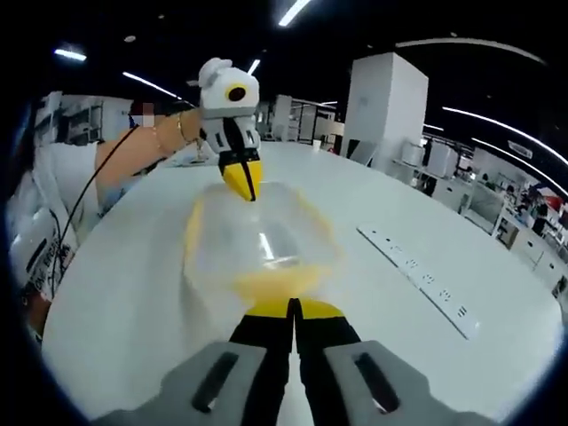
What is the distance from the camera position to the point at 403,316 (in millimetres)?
178

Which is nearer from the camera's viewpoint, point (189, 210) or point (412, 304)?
point (412, 304)

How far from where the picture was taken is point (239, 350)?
54 mm

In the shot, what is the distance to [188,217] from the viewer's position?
0.324 m

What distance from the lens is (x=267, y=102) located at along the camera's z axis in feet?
17.421

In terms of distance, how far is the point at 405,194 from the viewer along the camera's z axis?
0.664m

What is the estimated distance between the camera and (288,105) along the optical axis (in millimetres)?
5511

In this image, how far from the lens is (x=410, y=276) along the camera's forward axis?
0.799 feet

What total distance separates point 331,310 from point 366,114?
334.8 cm

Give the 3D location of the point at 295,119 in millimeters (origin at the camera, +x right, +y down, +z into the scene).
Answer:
(48, -3316, 5814)

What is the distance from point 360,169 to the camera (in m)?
1.007

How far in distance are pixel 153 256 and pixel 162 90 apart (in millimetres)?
6074

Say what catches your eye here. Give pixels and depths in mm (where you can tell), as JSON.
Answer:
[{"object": "white power strip", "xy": [417, 275], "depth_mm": 246}, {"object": "clear storage box", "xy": [259, 253]}, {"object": "white table", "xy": [497, 355]}]

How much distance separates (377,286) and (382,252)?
0.293 feet

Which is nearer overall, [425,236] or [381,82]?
[425,236]

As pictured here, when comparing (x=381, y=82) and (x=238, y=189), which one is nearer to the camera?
(x=238, y=189)

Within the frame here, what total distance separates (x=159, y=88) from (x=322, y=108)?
5.351 metres

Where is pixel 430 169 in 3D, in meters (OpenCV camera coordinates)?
(1.751, -0.601, 1.867)
